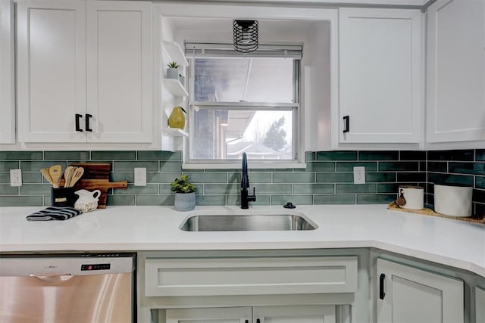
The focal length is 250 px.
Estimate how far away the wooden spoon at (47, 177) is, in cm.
156.2
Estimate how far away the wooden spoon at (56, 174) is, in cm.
156.2
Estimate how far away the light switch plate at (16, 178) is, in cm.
166.4
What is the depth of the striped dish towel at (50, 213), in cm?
134.6
